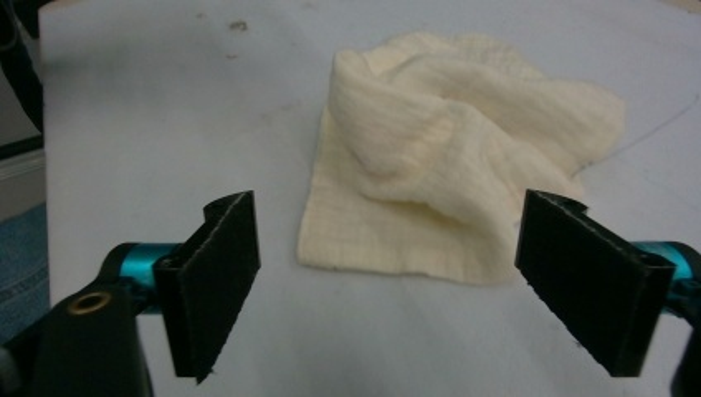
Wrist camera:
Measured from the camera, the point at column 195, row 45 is 321 millimetres away.
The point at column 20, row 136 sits 1191 millimetres from the camera.
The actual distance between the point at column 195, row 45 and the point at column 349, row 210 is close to 236 millimetres.
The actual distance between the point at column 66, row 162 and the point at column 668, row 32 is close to 461 millimetres.
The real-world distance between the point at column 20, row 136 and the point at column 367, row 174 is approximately 1504 millimetres.
